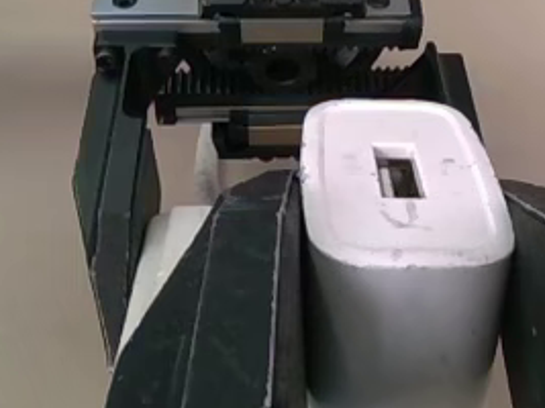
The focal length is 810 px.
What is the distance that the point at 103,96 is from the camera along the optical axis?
17.4 centimetres

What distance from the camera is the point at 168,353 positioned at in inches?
2.52

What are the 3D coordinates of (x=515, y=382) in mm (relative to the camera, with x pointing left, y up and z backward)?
(-25, -18, -83)

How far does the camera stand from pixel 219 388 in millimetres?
61

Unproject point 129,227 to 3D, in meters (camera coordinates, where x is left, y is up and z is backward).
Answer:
(0.027, -0.004, -0.159)

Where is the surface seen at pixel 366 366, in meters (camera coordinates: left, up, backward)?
(-0.010, -0.017, -0.086)

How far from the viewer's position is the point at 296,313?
72 millimetres

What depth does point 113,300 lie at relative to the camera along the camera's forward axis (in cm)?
15.9

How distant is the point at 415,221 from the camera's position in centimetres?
8.3

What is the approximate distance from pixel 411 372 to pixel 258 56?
3.90 inches

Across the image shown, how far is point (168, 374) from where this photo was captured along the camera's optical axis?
63 mm

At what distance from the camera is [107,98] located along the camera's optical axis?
173 mm

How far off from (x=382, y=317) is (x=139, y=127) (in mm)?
100

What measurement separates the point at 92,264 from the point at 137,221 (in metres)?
0.012

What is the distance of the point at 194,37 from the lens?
0.164 meters
